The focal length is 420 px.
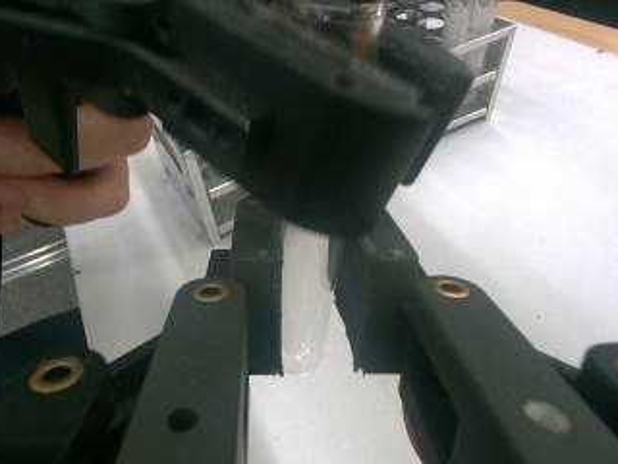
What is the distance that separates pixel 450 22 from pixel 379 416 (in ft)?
0.80

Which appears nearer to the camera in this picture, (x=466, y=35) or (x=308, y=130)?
(x=308, y=130)

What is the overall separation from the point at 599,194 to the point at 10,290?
4.219 ft

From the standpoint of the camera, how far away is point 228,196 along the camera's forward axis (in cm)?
27.0

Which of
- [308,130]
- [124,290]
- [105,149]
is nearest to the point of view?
[308,130]

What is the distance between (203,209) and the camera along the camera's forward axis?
0.24m

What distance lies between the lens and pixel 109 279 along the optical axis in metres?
0.25

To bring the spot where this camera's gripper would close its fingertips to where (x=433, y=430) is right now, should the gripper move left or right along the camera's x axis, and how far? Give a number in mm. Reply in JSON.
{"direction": "right", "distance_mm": 20}

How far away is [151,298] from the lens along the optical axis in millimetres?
240

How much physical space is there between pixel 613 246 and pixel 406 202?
116mm

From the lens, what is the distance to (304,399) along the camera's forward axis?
196mm

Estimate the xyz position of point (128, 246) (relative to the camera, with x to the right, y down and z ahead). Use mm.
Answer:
(-120, 10, 270)

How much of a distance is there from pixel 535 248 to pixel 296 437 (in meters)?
0.17

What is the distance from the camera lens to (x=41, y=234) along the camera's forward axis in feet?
3.96

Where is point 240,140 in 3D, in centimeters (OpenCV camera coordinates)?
(-1.0, -1.4, 6.3)

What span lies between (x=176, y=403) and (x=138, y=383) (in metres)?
0.02

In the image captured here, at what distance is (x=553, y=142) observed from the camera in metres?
0.32

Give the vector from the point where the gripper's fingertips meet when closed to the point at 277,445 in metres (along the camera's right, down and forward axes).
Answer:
(-0.014, 0.087, 0.069)

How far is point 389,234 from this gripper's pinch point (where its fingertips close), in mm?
33

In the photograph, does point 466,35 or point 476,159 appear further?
point 476,159

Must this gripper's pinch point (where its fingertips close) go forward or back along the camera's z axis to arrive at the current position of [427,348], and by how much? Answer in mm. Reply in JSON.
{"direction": "back", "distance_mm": 44}

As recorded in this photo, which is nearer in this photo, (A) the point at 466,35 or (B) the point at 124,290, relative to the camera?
(B) the point at 124,290

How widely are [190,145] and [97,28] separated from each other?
2.2cm

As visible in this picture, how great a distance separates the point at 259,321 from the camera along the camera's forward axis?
0.08 m

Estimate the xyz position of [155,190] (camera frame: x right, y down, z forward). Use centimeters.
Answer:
(-11.6, -3.1, 30.9)

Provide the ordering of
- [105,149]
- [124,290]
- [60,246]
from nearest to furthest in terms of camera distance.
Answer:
1. [105,149]
2. [124,290]
3. [60,246]

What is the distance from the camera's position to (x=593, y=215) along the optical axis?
0.27 meters
